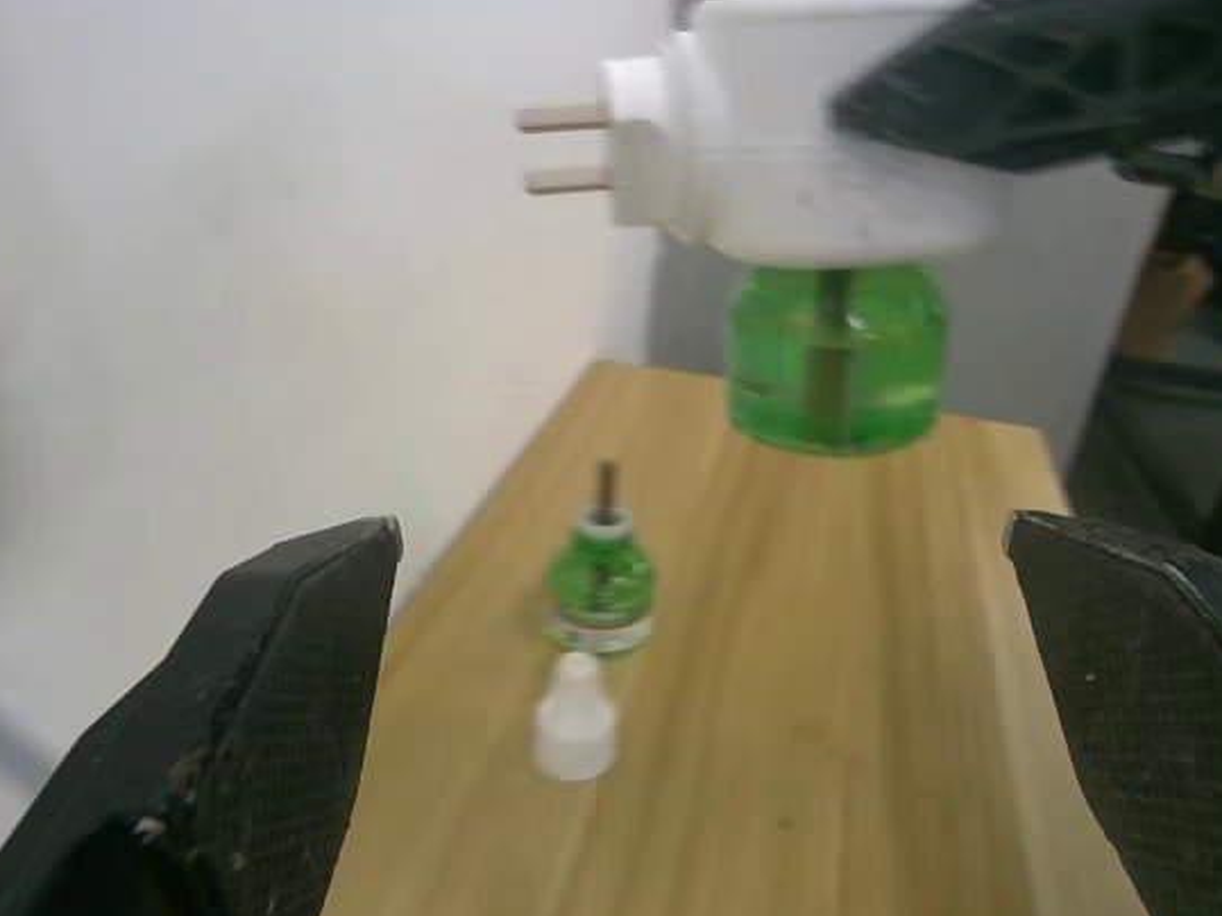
### How wide should I open the fingers to get around the white cap at (574,717)? Reply in plain English.
Around 28 mm, I'd say.

### How long is the white cap at (574,717)? Reply in plain English.
43 mm.

### Which is farther away in this picture, the white cap at (574,717) or the heater at (803,143)? Reply in plain English.
The more distant is the white cap.

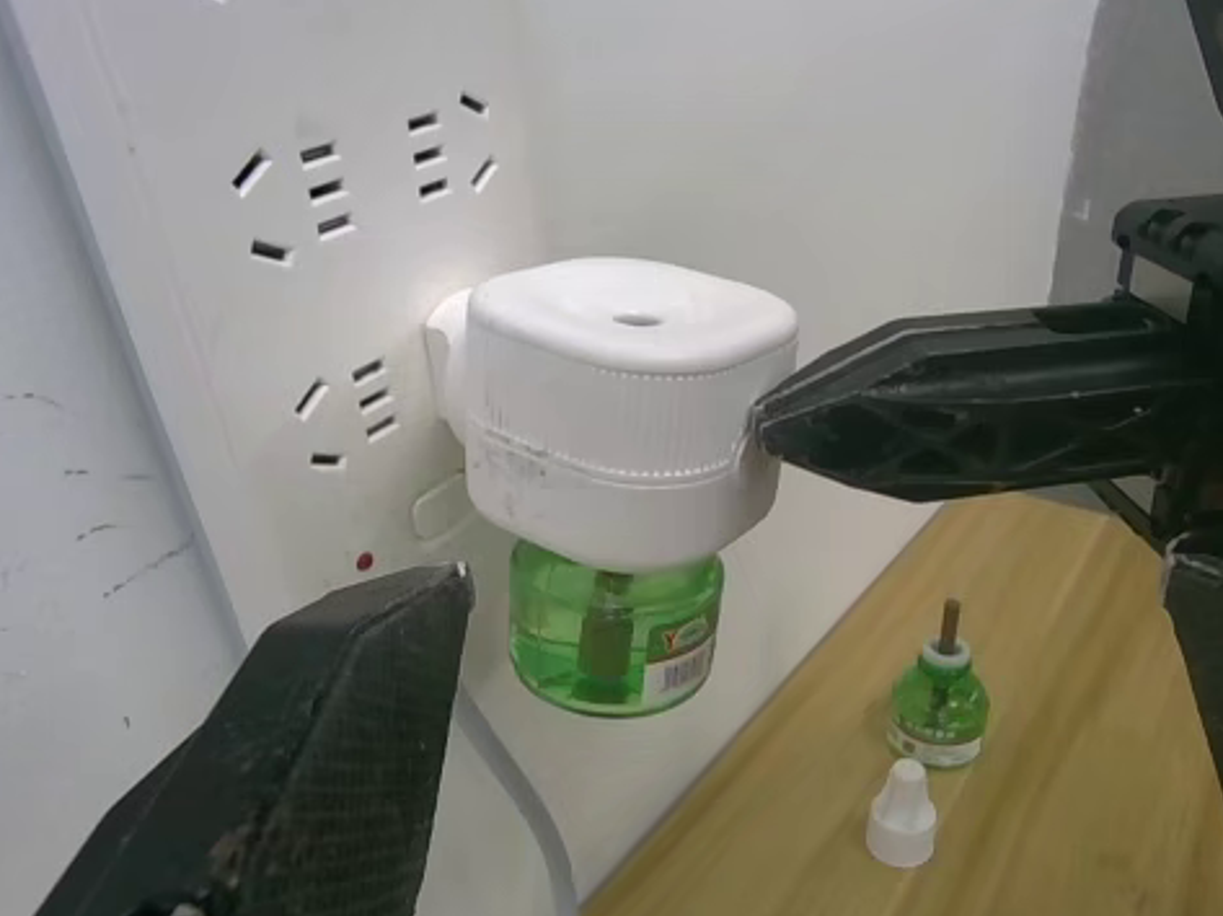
### How wide should I open the fingers to get around the small white cap at (901,816)? Reply in plain English.
Around 26 mm, I'd say.

### Which is farther away in this picture, the green liquid bottle at (616,627) or the small white cap at (901,816)? Reply in plain English.
The more distant is the small white cap.

